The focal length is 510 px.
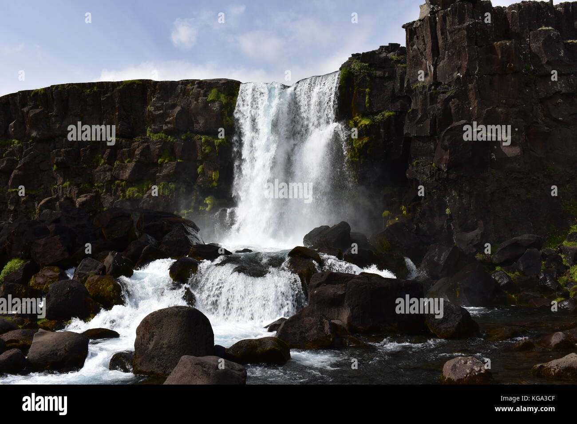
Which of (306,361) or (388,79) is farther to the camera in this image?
(388,79)

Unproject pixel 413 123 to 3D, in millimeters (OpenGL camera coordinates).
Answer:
(7591, 5353, -30719)

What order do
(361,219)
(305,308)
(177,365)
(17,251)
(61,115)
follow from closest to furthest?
1. (177,365)
2. (305,308)
3. (17,251)
4. (361,219)
5. (61,115)

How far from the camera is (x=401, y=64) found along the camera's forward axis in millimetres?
34188

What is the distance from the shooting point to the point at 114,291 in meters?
20.1

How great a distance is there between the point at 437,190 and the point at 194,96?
21.5 m

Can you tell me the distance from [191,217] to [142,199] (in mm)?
4541

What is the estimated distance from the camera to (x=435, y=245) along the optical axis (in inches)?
1017

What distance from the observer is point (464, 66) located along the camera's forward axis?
28172 mm

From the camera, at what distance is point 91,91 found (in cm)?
4294

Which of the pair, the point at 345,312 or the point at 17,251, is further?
the point at 17,251

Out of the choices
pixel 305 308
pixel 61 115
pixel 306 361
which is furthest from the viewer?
pixel 61 115

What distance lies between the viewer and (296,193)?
35531mm

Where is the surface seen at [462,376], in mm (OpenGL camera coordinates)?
(3888, -3689, -11312)

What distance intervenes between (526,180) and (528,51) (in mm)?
7342

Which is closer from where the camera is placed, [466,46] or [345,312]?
[345,312]

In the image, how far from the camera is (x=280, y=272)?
20.8 metres

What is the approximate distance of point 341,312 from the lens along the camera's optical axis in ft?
57.6

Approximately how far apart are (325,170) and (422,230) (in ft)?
26.6

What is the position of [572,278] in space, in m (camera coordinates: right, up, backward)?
(13.05, -3.07, -23.25)

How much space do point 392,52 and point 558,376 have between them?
2857 cm

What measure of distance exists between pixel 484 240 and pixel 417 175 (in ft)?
18.6

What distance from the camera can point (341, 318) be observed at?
57.4 feet
